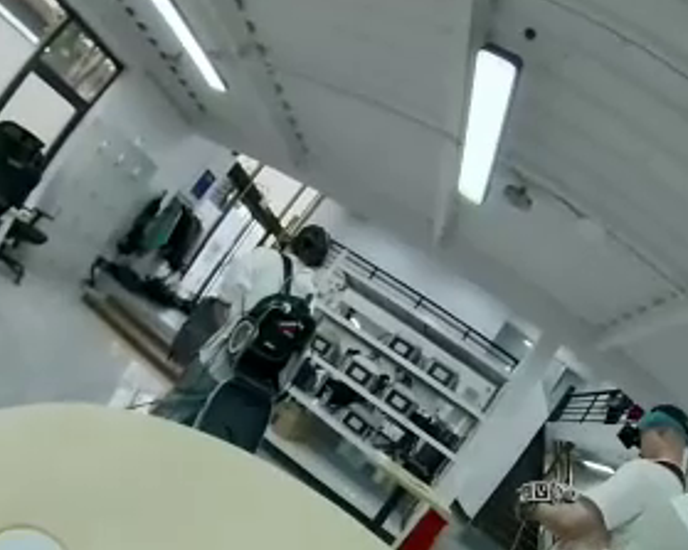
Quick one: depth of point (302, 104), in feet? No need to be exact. 12
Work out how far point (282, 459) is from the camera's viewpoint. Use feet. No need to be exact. 10
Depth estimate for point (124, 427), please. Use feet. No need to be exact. 2
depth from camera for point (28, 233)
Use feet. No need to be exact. 10
